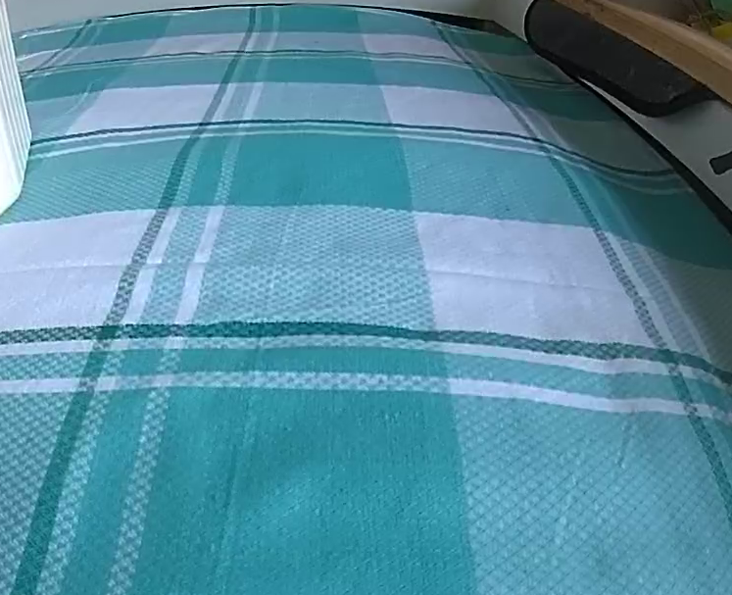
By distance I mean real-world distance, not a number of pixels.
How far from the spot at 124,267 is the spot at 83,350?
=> about 43 mm
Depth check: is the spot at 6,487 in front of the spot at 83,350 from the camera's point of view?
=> yep
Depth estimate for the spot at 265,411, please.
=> about 150 mm
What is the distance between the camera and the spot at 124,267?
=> about 198 mm
